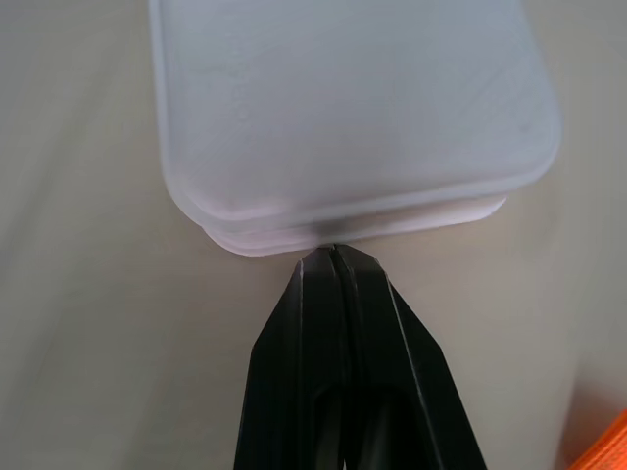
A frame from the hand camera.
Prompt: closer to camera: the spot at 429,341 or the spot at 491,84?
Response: spot at 429,341

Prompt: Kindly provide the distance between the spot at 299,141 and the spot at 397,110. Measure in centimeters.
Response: 2.5

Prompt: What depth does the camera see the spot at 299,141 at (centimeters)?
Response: 8.9

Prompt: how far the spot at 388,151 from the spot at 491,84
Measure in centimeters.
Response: 3.3

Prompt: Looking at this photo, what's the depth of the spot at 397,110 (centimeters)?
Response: 9.2

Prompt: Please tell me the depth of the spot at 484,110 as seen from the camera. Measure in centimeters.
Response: 9.3

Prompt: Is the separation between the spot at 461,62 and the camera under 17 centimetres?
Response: yes

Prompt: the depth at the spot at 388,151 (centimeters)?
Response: 8.8

